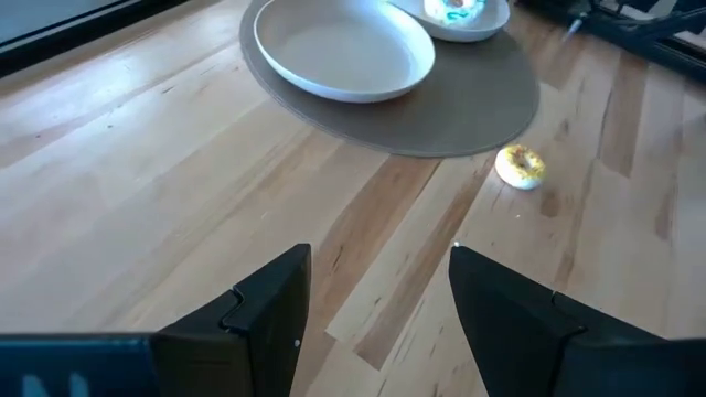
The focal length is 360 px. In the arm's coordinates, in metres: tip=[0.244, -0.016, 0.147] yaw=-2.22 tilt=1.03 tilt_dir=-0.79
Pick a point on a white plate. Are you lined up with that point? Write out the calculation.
White plate: at (349, 49)
Going straight down, the gripper lands at: (317, 376)
Gap right in the picture ~ 0.009 m
Gap up in the picture ~ 0.349 m
Picture right, in the arm's axes = (cos(yaw), sin(yaw)) = (cos(-2.22), sin(-2.22)) = (-0.605, -0.797)
Picture up, in the arm's axes = (-sin(yaw), cos(yaw)) = (0.797, -0.605)
Move = gap right * picture right + gap up * picture up = 0.009 * (-0.605, -0.797) + 0.349 * (0.797, -0.605) = (0.273, -0.218) m
New position = tip + move = (0.244, -0.016) + (0.273, -0.218) = (0.517, -0.234) m
Distance to move = sqrt(0.273**2 + (-0.218)**2) = 0.349 m
Lined up (within 0.02 m)? 0.349 >= 0.02, so no
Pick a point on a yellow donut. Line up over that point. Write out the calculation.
Yellow donut: at (519, 161)
Going straight down, the gripper lands at: (317, 376)
Gap right in the picture ~ 0.179 m
Gap up in the picture ~ 0.195 m
Picture right, in the arm's axes = (cos(yaw), sin(yaw)) = (cos(-2.22), sin(-2.22)) = (-0.605, -0.797)
Picture up, in the arm's axes = (-sin(yaw), cos(yaw)) = (0.797, -0.605)
Move = gap right * picture right + gap up * picture up = 0.179 * (-0.605, -0.797) + 0.195 * (0.797, -0.605) = (0.047, -0.261) m
New position = tip + move = (0.244, -0.016) + (0.047, -0.261) = (0.291, -0.277) m
Distance to move = sqrt(0.047**2 + (-0.261)**2) = 0.265 m
Lined up already (within 0.02 m)? 0.265 >= 0.02, so no
